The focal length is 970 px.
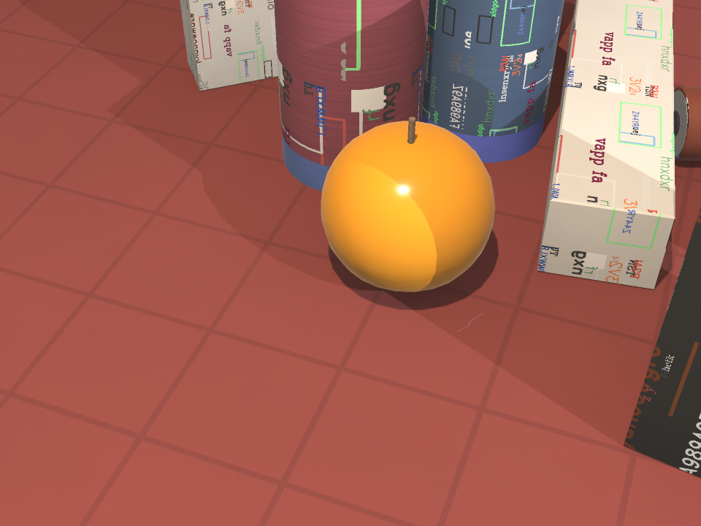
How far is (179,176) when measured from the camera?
438 millimetres

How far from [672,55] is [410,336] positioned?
0.620 ft

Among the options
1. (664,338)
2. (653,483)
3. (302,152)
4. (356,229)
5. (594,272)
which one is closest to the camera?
(664,338)

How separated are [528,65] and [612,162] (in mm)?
61

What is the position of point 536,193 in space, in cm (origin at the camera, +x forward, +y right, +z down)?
(43.0, 8.2, -3.1)

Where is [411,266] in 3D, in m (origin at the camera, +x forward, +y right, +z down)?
(0.351, 0.022, 0.001)

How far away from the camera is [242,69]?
19.19 inches

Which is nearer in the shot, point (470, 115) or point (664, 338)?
point (664, 338)

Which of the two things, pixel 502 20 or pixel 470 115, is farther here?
pixel 470 115

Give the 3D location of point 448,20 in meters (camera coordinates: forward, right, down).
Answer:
(0.405, 0.041, -0.101)

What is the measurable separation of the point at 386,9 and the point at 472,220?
8.8 cm

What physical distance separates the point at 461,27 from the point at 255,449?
0.633 ft

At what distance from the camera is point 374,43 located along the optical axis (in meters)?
0.378

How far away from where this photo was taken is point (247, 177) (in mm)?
438

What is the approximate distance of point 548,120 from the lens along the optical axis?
47.1 centimetres

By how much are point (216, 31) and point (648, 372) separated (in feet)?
0.887

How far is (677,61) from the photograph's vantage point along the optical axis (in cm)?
50.9

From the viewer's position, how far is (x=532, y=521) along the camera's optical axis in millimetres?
310

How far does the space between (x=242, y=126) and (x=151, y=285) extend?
0.111m

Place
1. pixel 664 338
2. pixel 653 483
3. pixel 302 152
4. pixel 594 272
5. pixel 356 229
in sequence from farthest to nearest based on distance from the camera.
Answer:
1. pixel 302 152
2. pixel 594 272
3. pixel 356 229
4. pixel 653 483
5. pixel 664 338

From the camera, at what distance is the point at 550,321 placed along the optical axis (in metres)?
0.374

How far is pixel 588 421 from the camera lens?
13.35 inches
